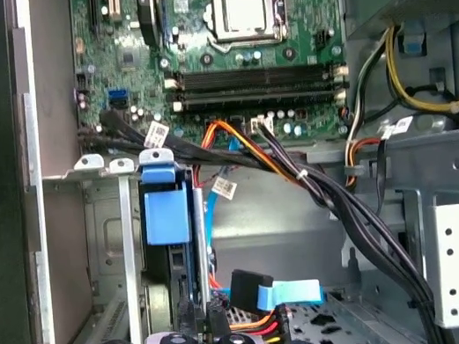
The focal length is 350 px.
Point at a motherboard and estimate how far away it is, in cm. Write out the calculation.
Position in the image: (184, 47)
Opposite edges: (75, 53), (344, 53)
Size in the image = 344 - 75 = 269 px
True size ≈ 24.7 cm
Distance = focal length × true size / size in the image = 350 × 24.7 / 269 = 32.1 cm
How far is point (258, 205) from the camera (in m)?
0.339
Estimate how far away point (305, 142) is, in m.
0.326
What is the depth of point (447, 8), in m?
0.279
